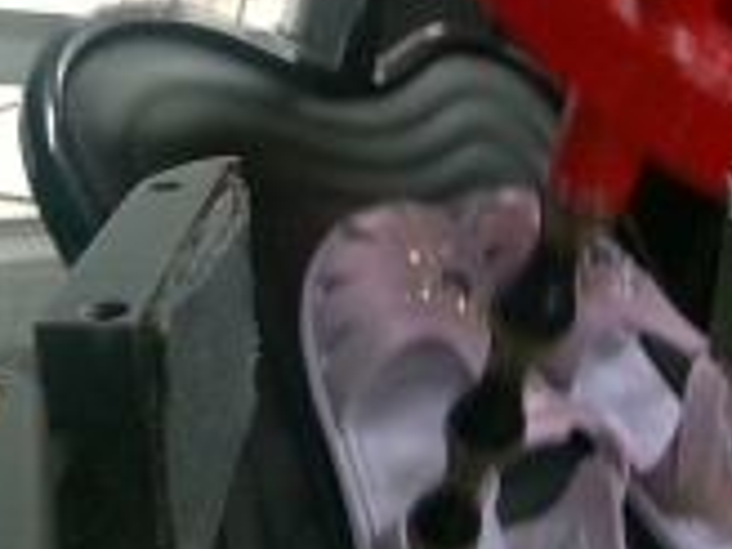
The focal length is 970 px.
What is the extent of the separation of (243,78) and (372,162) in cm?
6.3

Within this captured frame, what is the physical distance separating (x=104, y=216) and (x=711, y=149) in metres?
0.211

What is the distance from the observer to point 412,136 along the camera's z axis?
0.422 meters

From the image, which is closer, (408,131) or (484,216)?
(484,216)

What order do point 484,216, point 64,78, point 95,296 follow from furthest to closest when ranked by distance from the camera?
point 484,216, point 64,78, point 95,296

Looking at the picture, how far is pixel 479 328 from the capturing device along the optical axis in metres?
0.307

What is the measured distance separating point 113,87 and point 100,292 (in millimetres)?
281

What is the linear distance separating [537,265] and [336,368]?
0.141m

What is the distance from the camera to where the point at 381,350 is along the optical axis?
300mm

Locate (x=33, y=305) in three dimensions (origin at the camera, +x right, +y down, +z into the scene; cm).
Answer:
(-55.5, 5.1, 166.2)

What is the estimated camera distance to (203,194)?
0.099 metres

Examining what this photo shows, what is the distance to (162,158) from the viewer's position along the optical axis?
13.57 inches

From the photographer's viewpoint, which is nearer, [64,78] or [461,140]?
[64,78]

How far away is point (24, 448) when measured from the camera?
2.75 inches

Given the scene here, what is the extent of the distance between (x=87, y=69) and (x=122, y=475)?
28.8 centimetres

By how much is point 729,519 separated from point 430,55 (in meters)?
0.242

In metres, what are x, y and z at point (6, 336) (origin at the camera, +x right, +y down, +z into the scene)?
(-0.567, 0.098, 1.574)

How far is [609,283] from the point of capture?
36.4 centimetres

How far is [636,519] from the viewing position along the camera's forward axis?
36.2 cm

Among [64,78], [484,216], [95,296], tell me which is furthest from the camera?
[484,216]

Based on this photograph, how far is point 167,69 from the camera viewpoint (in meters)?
0.362

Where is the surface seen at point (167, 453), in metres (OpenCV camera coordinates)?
(-0.016, 0.015, 0.081)
